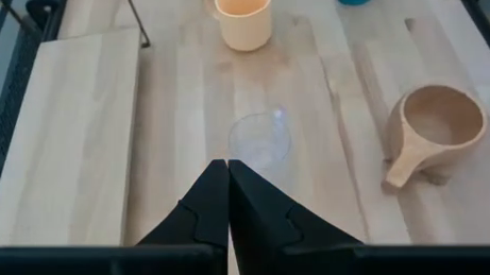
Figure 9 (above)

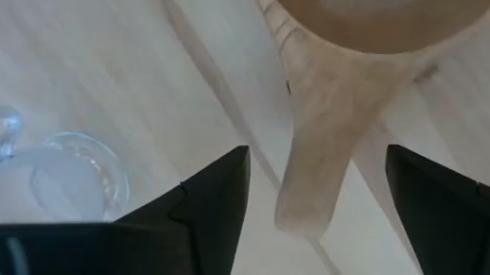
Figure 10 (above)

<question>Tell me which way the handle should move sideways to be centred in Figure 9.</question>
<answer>left</answer>
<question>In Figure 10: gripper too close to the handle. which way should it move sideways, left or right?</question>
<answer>right</answer>
